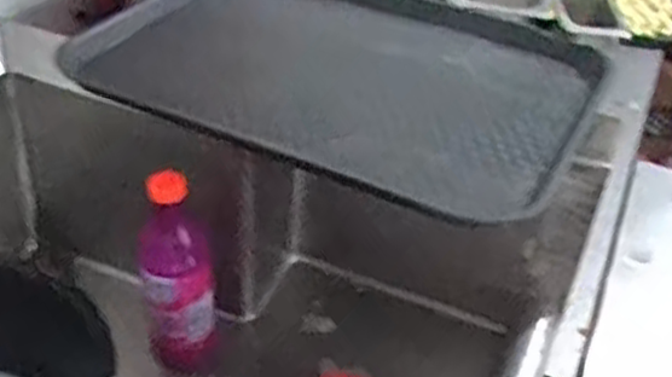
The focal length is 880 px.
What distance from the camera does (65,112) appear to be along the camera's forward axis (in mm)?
849

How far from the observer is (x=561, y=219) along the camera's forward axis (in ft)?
2.711

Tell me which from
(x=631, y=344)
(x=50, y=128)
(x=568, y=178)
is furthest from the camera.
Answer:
(x=631, y=344)

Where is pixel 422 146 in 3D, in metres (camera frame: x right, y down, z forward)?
(0.073, -0.035, 0.749)

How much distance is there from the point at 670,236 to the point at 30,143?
0.813 meters

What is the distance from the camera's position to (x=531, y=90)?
2.706 ft

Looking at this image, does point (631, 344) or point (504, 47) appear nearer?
point (504, 47)

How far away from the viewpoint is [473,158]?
2.383 feet

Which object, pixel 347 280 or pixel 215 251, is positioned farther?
pixel 347 280

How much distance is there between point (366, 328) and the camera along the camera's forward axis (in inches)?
37.38

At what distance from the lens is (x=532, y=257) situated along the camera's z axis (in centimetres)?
86.3

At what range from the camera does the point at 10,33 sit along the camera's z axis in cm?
85.3

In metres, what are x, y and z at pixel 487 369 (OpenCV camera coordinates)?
(0.160, 0.191, 0.937)

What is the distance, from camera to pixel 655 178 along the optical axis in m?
1.174

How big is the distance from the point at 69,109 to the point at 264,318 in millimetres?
291

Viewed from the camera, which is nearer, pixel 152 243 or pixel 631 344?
pixel 152 243

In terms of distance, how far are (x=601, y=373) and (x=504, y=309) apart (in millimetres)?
454

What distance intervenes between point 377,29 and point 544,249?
0.884 feet

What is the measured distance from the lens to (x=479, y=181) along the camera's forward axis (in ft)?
2.363

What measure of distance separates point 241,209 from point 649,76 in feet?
2.684

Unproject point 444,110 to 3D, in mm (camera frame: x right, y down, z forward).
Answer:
(96, -69, 790)

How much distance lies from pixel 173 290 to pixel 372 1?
14.52 inches

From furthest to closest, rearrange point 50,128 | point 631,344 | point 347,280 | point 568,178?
point 631,344
point 347,280
point 50,128
point 568,178
